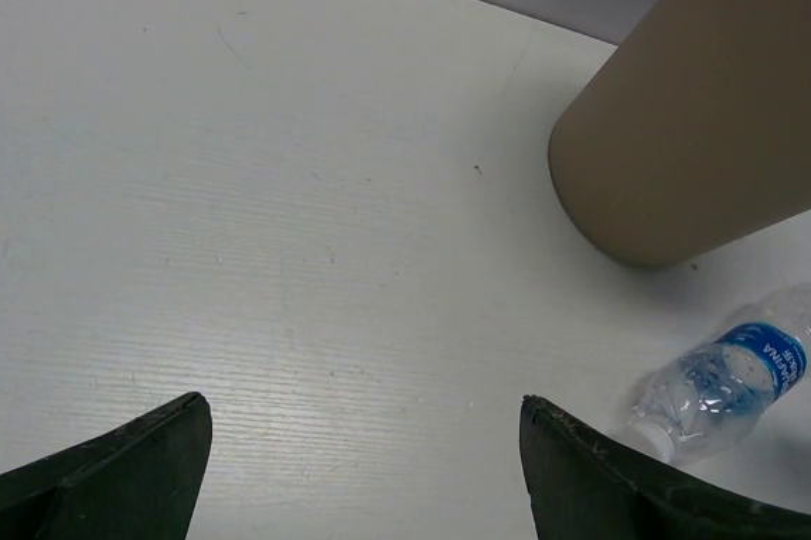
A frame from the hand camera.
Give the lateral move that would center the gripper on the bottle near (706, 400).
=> Right: 0.213 metres.
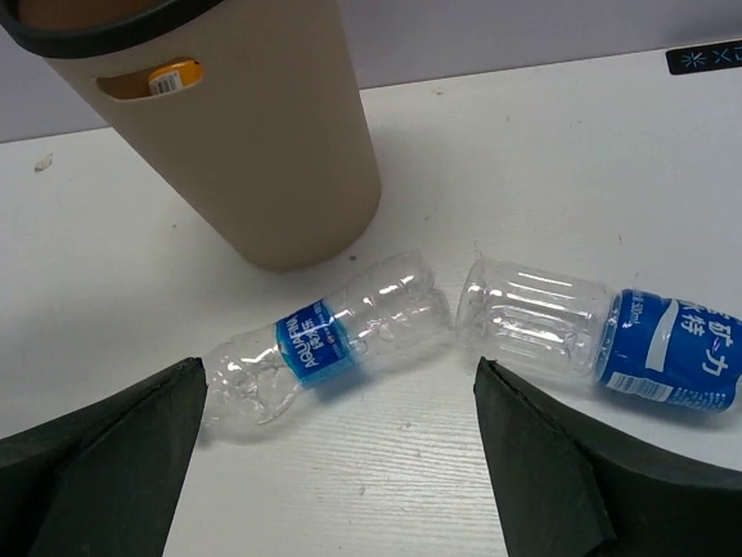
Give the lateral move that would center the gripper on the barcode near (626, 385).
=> Right: 0.167 metres.
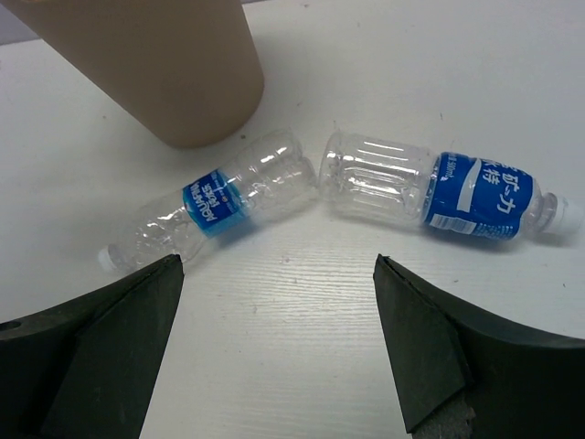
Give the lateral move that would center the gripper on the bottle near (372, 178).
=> Right: 0.076 metres.
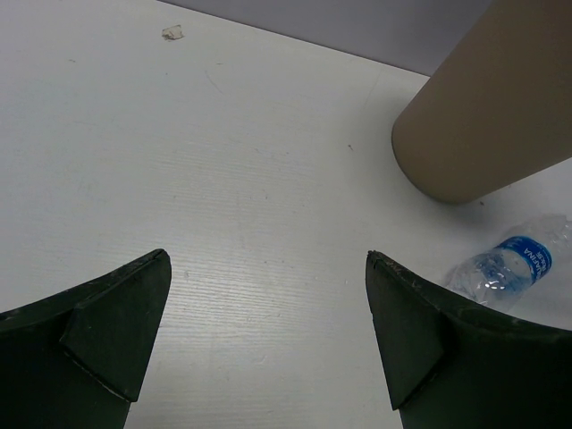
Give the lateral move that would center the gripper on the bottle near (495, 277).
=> Right: 0.242 metres.
